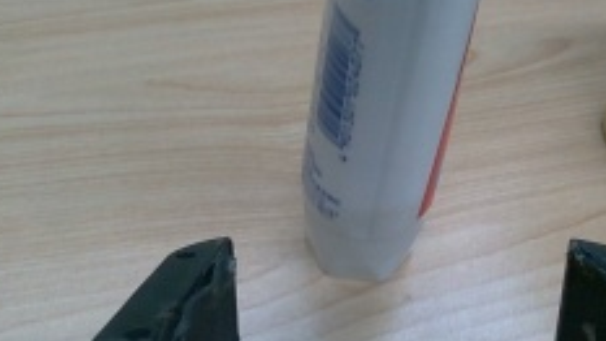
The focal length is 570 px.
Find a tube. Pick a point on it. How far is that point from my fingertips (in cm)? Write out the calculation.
Where the fingertips would meet: pixel (394, 285), depth ~ 11.4 cm
Tube: pixel (391, 102), depth ~ 12.4 cm
Ahead = object depth - fingertip depth = 12.4 - 11.4 = 1.0 cm
Right of the fingertips ~ 0.0 cm
Down from the fingertips ~ -3.9 cm
Total distance = sqrt(ahead**2 + right**2 + down**2) = sqrt(1.0**2 + 0.0**2 + (-3.9)**2) = 4.0 cm
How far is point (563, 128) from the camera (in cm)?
22.9
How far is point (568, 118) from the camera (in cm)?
23.3
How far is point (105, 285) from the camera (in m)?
0.171
